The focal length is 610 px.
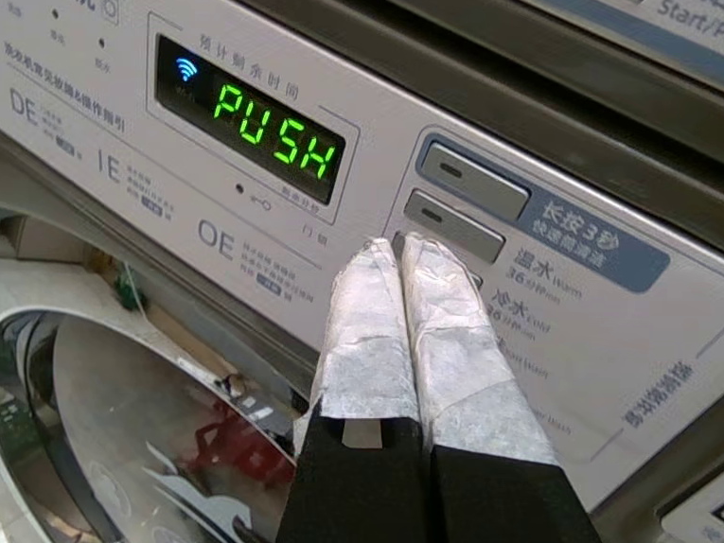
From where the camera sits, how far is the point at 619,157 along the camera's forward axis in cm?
13.7

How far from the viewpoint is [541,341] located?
17.7cm

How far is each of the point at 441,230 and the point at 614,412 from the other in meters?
0.073

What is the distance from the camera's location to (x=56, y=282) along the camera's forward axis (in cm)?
36.0

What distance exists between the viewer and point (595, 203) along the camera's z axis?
146 millimetres

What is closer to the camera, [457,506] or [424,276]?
[457,506]

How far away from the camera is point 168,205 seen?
0.763 feet

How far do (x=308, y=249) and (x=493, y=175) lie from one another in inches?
2.87

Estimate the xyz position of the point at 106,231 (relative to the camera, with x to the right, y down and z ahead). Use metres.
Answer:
(-0.113, -0.018, 0.270)

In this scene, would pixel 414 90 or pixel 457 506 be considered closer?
pixel 457 506

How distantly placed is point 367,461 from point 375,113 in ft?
0.348

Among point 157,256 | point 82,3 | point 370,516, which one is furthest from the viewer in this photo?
point 157,256

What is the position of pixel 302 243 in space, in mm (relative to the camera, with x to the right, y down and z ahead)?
(-20, -9, 205)

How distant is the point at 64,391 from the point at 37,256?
242 millimetres

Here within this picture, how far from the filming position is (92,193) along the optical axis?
25.9 centimetres

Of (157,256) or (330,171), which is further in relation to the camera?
(157,256)

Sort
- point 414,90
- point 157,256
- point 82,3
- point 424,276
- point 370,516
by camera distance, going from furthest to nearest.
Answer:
point 157,256
point 82,3
point 414,90
point 424,276
point 370,516

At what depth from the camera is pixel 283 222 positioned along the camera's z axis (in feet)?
0.669

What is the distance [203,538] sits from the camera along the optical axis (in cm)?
46.6

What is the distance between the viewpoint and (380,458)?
8.0 centimetres

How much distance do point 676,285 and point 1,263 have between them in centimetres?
39.3

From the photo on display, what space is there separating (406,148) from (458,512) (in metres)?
0.110

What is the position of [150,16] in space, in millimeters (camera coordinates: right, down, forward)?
(-64, -77, 185)
